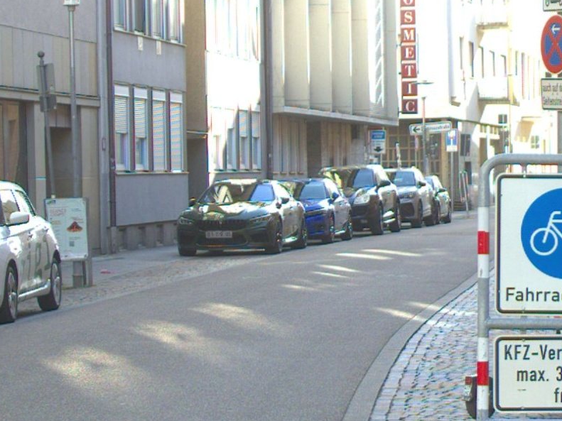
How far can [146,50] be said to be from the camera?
4658cm

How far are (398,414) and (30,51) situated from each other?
24431 mm

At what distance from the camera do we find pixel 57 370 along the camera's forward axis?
725 inches

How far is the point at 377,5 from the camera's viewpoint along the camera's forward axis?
75733 millimetres

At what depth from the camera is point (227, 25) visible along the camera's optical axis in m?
54.4

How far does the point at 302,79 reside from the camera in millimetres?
61630

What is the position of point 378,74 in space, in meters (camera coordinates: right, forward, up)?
(3.02, 75.76, 4.22)

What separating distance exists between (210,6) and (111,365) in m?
35.9

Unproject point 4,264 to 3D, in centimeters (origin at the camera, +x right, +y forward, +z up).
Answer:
(-278, 2448, -54)

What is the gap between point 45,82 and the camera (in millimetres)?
39795

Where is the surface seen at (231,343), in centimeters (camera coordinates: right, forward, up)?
(-43, 2095, -114)

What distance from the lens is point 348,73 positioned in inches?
2702

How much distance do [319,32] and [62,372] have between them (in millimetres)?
47246

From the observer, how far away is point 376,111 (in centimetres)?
7271

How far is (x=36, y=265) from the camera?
82.7ft
